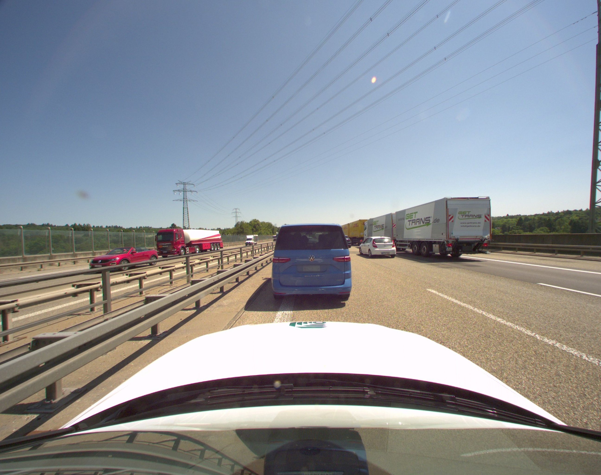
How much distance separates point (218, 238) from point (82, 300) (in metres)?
33.5

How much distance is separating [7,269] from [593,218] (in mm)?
62607

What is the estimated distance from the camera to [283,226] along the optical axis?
497 cm

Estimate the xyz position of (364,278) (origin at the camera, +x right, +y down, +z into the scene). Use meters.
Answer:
(2.16, 1.50, 8.07)

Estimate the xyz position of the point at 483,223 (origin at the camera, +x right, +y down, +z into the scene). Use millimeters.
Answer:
(10208, -749, 12845)

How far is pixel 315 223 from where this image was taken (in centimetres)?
545

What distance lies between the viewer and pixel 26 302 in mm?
3455

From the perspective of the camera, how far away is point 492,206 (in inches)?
504

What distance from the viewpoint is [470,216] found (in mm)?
12840

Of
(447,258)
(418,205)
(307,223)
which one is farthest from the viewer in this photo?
(418,205)

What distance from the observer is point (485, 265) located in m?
10.8

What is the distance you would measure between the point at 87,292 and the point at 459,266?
1348 cm

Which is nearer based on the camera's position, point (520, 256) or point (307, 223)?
point (307, 223)

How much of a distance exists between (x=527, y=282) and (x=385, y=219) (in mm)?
16406

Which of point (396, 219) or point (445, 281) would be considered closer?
point (445, 281)

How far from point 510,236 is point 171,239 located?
112ft

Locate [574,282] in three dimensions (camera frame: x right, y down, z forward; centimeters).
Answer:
(817, 138, 680)

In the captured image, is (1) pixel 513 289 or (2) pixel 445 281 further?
(2) pixel 445 281

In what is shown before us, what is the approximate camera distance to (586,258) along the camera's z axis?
12225 millimetres

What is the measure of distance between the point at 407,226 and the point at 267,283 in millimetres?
14348

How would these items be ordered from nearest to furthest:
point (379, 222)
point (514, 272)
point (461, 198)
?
point (514, 272)
point (461, 198)
point (379, 222)

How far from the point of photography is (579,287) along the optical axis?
6.17 m

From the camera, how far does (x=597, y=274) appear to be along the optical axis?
8008mm
